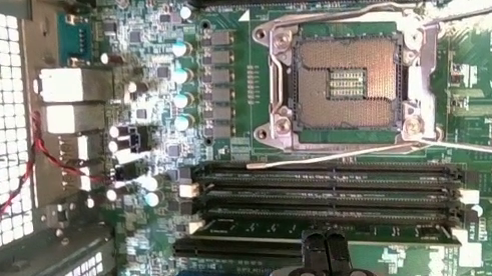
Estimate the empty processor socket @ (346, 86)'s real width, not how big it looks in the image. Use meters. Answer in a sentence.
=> The physical width of the empty processor socket @ (346, 86) comes out to 0.057 m.
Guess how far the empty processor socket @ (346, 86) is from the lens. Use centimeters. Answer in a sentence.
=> The range from the camera to the empty processor socket @ (346, 86) is 21.4 cm.
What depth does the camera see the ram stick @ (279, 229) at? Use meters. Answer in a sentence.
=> The z-distance from the camera to the ram stick @ (279, 229) is 0.212 m.
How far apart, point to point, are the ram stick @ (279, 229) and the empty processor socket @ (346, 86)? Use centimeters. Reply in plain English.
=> Straight-line distance, the ram stick @ (279, 229) to the empty processor socket @ (346, 86): 8.5 cm.
